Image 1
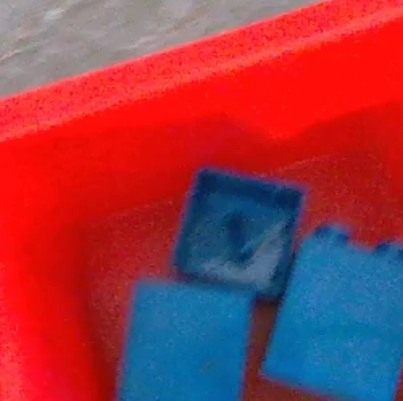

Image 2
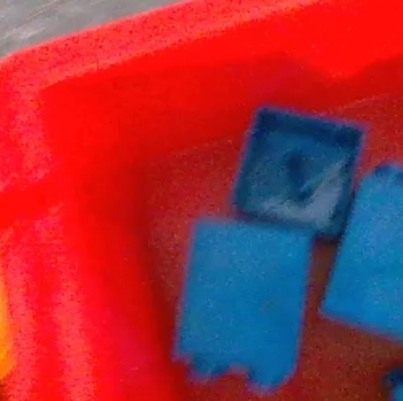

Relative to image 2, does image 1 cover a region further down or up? Up
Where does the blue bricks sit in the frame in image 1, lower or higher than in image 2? Lower
